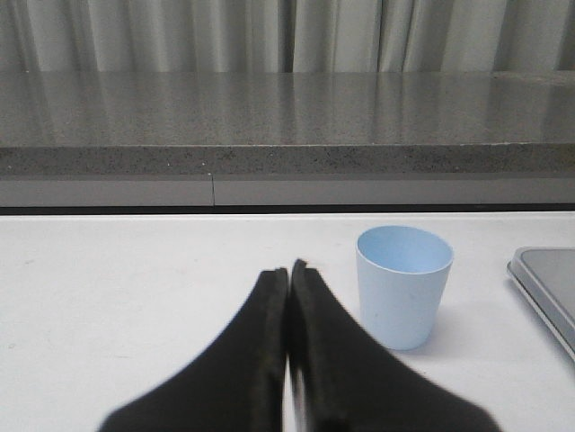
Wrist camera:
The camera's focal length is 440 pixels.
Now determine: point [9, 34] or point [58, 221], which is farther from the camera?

point [9, 34]

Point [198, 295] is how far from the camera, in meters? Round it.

0.43

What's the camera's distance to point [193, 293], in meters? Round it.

0.43

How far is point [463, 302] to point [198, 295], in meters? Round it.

0.25

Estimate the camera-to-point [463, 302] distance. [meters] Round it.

0.42

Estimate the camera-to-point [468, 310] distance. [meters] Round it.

0.41

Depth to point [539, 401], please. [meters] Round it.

0.31

